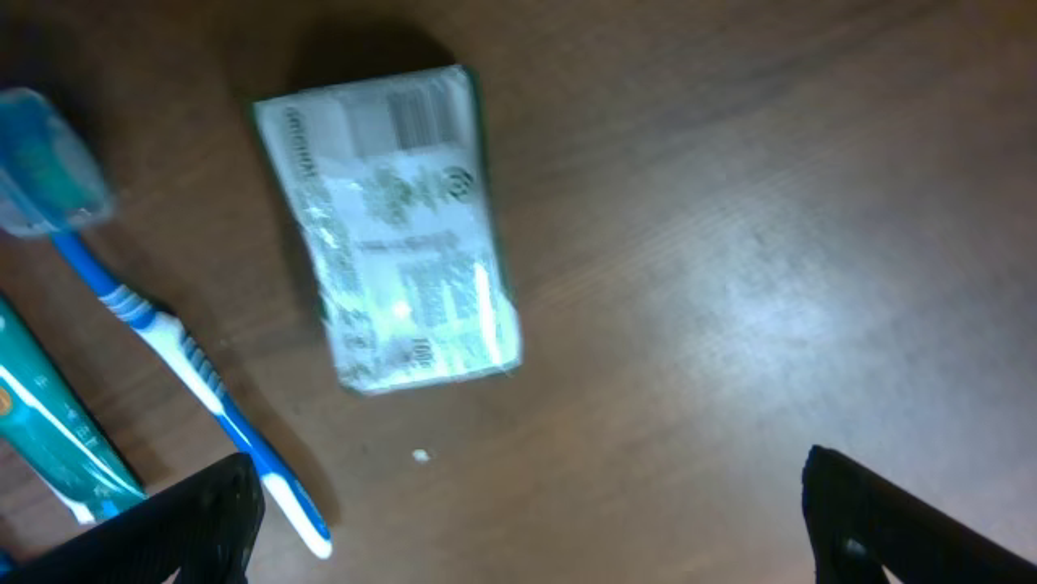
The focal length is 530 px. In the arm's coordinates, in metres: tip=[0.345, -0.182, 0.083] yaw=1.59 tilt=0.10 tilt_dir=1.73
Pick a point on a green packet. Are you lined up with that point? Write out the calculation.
Green packet: at (373, 143)
Spot straight below the gripper: (494, 325)
Offset right in the image ≈ -0.029 m
Offset up in the image ≈ 0.052 m
Image right, in the arm's axes = (cos(yaw), sin(yaw)) = (cos(1.59), sin(1.59)) = (-0.019, 1.000)
Image up, in the arm's axes = (-sin(yaw), cos(yaw)) = (-1.000, -0.019)
Move = offset right × image right + offset up × image up = -0.029 × (-0.019, 1.000) + 0.052 × (-1.000, -0.019) = (-0.051, -0.030) m
Goal = tip + move = (0.345, -0.182) + (-0.051, -0.030) = (0.294, -0.212) m
Length of the move = √((-0.051)² + (-0.030)²) = 0.059 m
Lined up (within 0.02 m)? 0.059 ≥ 0.02, so no
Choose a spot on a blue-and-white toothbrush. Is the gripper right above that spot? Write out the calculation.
Blue-and-white toothbrush: at (156, 325)
Spot straight below the gripper: (494, 325)
Offset right in the image ≈ -0.106 m
Offset up in the image ≈ -0.007 m
Image right, in the arm's axes = (cos(yaw), sin(yaw)) = (cos(1.59), sin(1.59)) = (-0.019, 1.000)
Image up, in the arm's axes = (-sin(yaw), cos(yaw)) = (-1.000, -0.019)
Move = offset right × image right + offset up × image up = -0.106 × (-0.019, 1.000) + (-0.007) × (-1.000, -0.019) = (0.009, -0.106) m
Goal = tip + move = (0.345, -0.182) + (0.009, -0.106) = (0.354, -0.288) m
Length of the move = √(0.009² + (-0.106)²) = 0.106 m
Lined up (within 0.02 m)? 0.106 ≥ 0.02, so no
